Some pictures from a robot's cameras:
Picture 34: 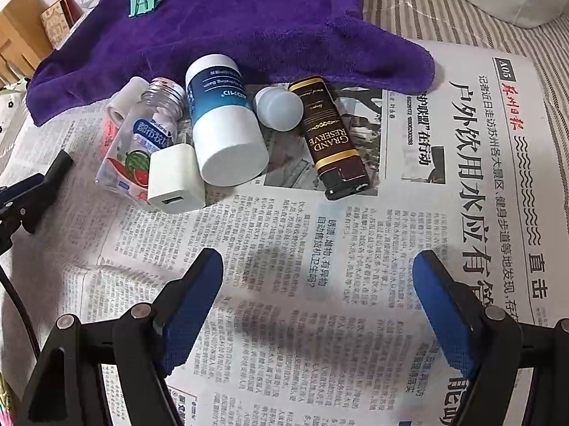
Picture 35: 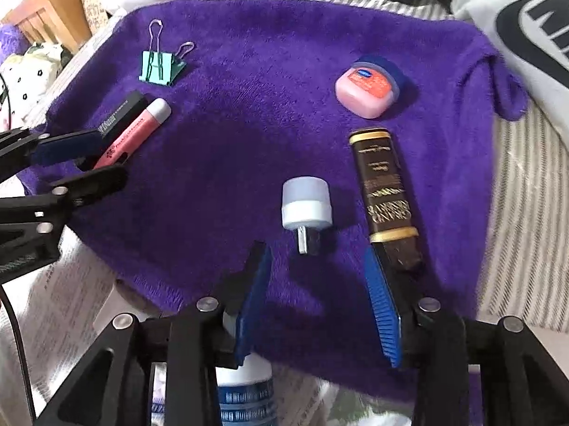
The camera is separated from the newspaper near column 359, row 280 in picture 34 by 12 centimeters.
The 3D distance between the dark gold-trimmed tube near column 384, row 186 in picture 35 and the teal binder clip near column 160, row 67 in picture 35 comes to 19 centimeters.
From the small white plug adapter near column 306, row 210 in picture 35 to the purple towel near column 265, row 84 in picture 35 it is 11 centimeters.
